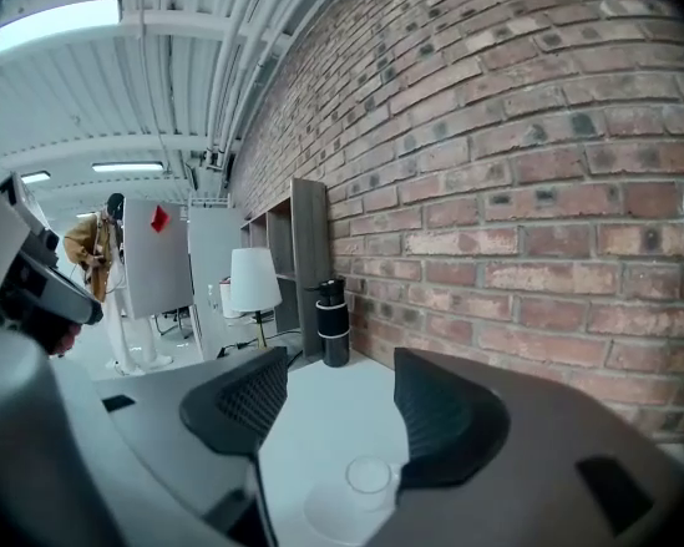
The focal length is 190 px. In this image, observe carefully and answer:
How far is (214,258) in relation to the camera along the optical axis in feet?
4.645

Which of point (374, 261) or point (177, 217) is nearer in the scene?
point (374, 261)

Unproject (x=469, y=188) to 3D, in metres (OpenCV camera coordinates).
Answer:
(0.235, -0.152, 0.289)

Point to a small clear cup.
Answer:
(366, 476)

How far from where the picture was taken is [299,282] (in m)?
0.595

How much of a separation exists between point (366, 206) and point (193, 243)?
1.521 metres

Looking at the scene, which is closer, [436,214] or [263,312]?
[436,214]

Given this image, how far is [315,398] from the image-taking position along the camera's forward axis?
0.411 metres

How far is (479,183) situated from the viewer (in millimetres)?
272

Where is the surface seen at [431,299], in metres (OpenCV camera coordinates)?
(0.194, 0.059, 0.388)

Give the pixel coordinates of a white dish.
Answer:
(332, 511)

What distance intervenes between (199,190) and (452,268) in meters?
4.758

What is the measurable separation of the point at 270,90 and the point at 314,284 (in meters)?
1.621

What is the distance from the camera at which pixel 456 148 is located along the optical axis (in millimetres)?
286

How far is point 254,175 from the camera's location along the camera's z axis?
1439mm

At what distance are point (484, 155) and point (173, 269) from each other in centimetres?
183.2

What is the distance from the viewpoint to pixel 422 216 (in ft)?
1.229

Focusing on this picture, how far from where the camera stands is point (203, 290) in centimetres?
138.1

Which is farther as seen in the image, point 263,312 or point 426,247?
point 263,312
